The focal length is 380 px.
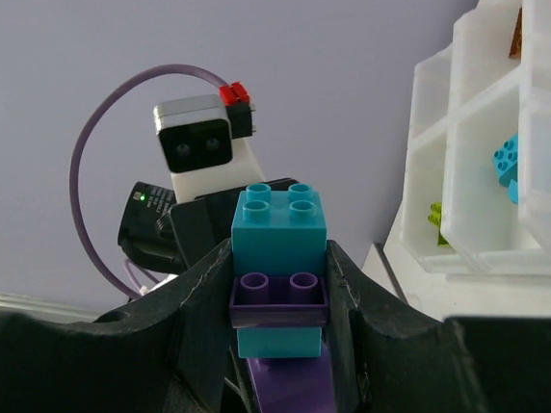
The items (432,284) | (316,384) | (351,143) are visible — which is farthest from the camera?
(351,143)

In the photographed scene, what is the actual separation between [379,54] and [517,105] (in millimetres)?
353

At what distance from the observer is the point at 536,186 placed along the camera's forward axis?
305 millimetres

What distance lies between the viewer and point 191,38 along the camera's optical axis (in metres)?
0.65

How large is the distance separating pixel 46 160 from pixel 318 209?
76.2 cm

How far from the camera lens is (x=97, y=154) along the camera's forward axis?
727 mm

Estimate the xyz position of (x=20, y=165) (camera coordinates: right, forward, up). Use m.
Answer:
(-0.489, 0.744, 0.080)

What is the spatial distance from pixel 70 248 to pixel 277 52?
0.60 m

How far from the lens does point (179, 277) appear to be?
0.338 ft

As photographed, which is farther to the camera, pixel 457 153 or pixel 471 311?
pixel 471 311

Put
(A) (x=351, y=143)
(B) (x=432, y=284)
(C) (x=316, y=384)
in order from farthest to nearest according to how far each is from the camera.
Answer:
(A) (x=351, y=143) > (B) (x=432, y=284) > (C) (x=316, y=384)

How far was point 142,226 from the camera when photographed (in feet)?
0.98

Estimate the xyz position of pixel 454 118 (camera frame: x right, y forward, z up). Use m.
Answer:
(0.213, 0.436, 0.104)

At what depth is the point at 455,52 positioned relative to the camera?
46.1 centimetres

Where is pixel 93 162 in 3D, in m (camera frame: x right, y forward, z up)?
(-0.345, 0.734, 0.085)

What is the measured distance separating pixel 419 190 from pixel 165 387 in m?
0.52

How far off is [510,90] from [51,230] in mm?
848

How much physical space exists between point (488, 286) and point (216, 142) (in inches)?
15.00

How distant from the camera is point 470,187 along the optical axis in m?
0.41

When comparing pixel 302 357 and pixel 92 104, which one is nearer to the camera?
pixel 302 357

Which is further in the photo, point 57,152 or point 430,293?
point 57,152

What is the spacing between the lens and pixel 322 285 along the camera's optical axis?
126 millimetres

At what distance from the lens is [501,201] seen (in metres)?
0.41
